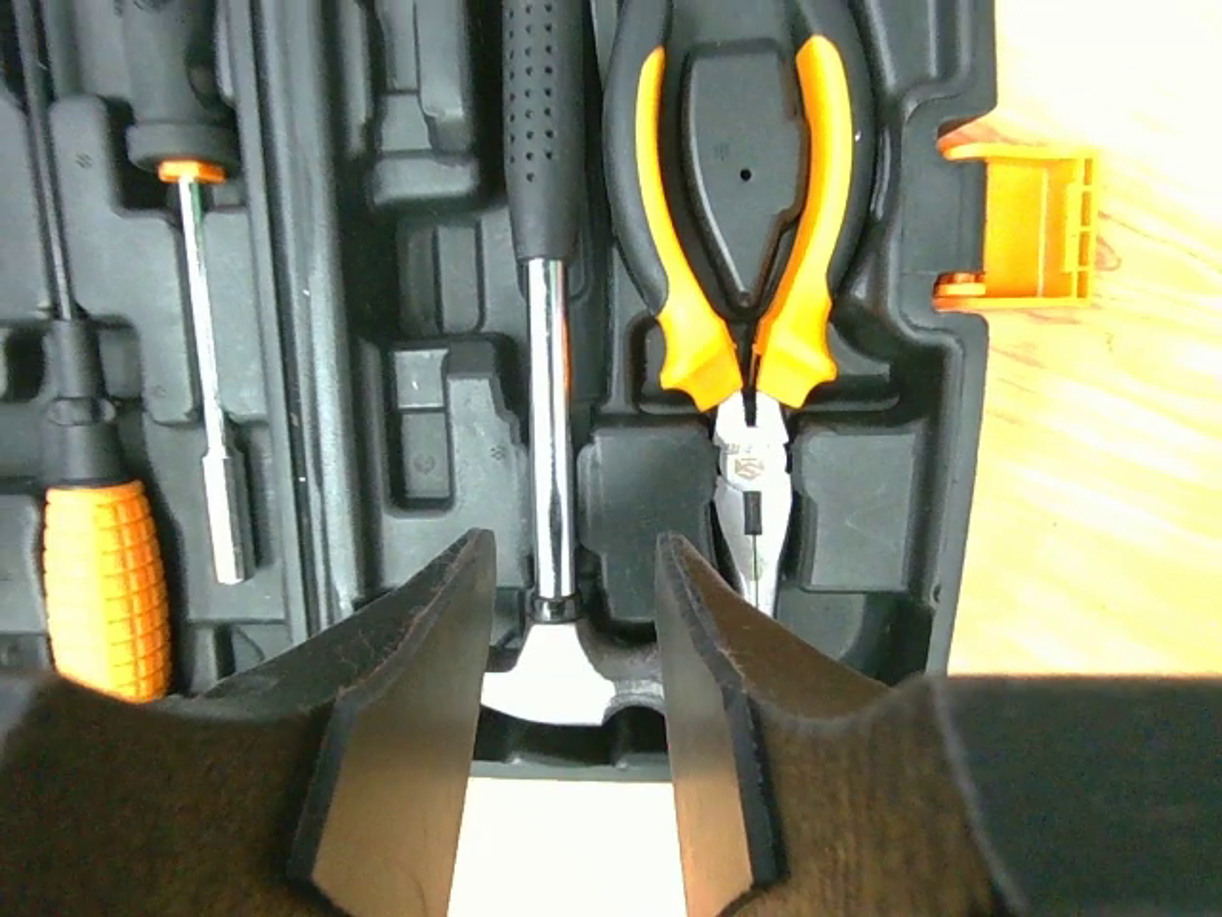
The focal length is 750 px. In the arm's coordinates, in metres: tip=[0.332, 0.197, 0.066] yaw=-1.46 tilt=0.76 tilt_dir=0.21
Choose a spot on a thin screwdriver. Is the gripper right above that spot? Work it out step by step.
Thin screwdriver: at (104, 577)
Going straight down, the gripper lands at: (588, 522)
Error right in the image ≈ -0.124 m
Error up in the image ≈ -0.017 m
Image right, in the arm's axes = (cos(yaw), sin(yaw)) = (cos(-1.46), sin(-1.46)) = (0.111, -0.994)
Image up, in the arm's axes = (-sin(yaw), cos(yaw)) = (0.994, 0.111)
Move = error right * image right + error up * image up = -0.124 * (0.111, -0.994) + (-0.017) * (0.994, 0.111) = (-0.031, 0.121) m
Target = tip + move = (0.332, 0.197) + (-0.031, 0.121) = (0.301, 0.318) m
Length of the move = sqrt((-0.031)^2 + 0.121^2) = 0.125 m
Lined up (within 0.02 m)? 0.125 >= 0.02, so no
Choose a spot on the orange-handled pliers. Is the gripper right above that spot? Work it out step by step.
Orange-handled pliers: at (753, 501)
Going straight down, the gripper lands at: (588, 522)
Error right in the image ≈ 0.039 m
Error up in the image ≈ 0.005 m
Image right, in the arm's axes = (cos(yaw), sin(yaw)) = (cos(-1.46), sin(-1.46)) = (0.111, -0.994)
Image up, in the arm's axes = (-sin(yaw), cos(yaw)) = (0.994, 0.111)
Move = error right * image right + error up * image up = 0.039 * (0.111, -0.994) + 0.005 * (0.994, 0.111) = (0.009, -0.038) m
Target = tip + move = (0.332, 0.197) + (0.009, -0.038) = (0.341, 0.159) m
Length of the move = sqrt(0.009^2 + (-0.038)^2) = 0.039 m
Lined up (within 0.02 m)? 0.039 >= 0.02, so no
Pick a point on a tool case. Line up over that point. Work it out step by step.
Tool case: at (363, 276)
Going straight down, the gripper lands at: (588, 522)
Error right in the image ≈ -0.054 m
Error up in the image ≈ 0.057 m
Image right, in the arm's axes = (cos(yaw), sin(yaw)) = (cos(-1.46), sin(-1.46)) = (0.111, -0.994)
Image up, in the arm's axes = (-sin(yaw), cos(yaw)) = (0.994, 0.111)
Move = error right * image right + error up * image up = -0.054 * (0.111, -0.994) + 0.057 * (0.994, 0.111) = (0.051, 0.060) m
Target = tip + move = (0.332, 0.197) + (0.051, 0.060) = (0.383, 0.257) m
Length of the move = sqrt(0.051^2 + 0.060^2) = 0.079 m
Lined up already (within 0.02 m)? 0.079 >= 0.02, so no
